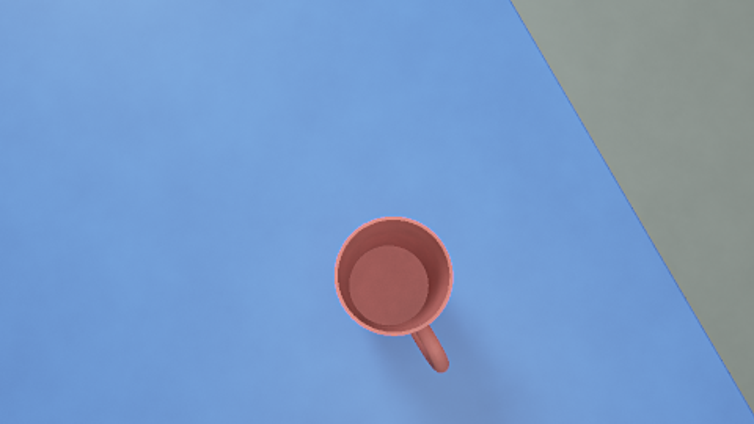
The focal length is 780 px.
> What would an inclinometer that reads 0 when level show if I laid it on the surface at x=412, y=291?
0°
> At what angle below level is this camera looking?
81°
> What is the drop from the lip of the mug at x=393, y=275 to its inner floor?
3.3 inches
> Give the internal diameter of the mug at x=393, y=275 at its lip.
2.6 inches
